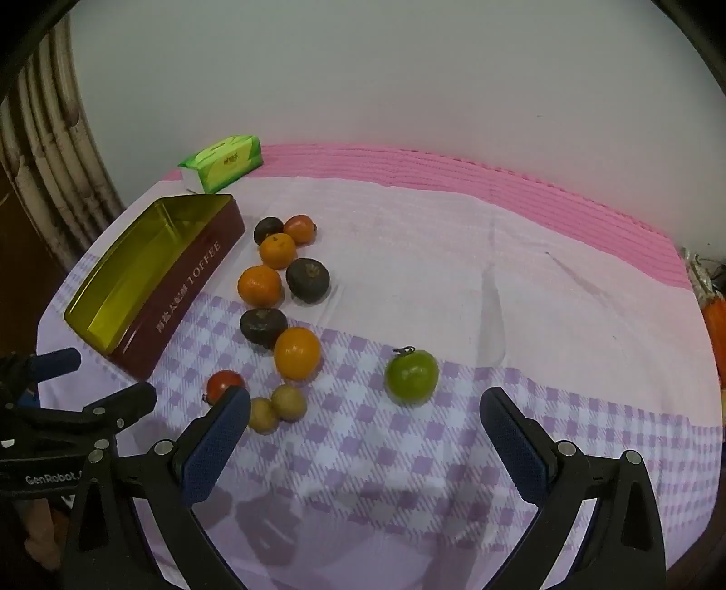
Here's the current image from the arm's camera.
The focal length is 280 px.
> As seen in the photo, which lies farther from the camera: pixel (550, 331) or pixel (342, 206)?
Pixel (342, 206).
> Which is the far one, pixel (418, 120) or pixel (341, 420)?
Pixel (418, 120).
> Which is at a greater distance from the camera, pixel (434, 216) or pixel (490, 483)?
Pixel (434, 216).
